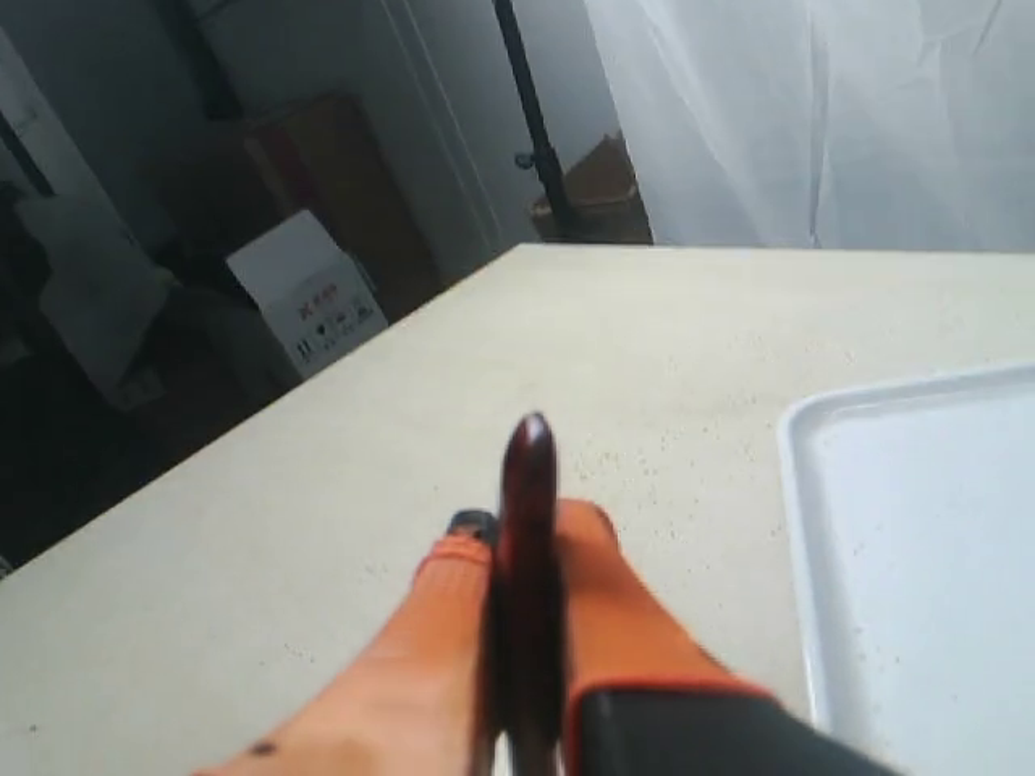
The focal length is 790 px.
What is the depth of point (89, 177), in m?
2.21
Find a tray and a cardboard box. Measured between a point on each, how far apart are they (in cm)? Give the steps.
Tray: pixel (911, 476), depth ≈ 36.2 cm
Cardboard box: pixel (308, 286), depth ≈ 146.0 cm
Gap in the image plane ≈ 58.6 cm
Depth gap = 146.0 − 36.2 = 109.8 cm
Straight-line distance = √(gap in the image plane² + depth gap²) = √(58.6² + 109.8²) = 124.5 cm
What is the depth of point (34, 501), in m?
0.94
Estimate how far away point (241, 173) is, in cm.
164.6
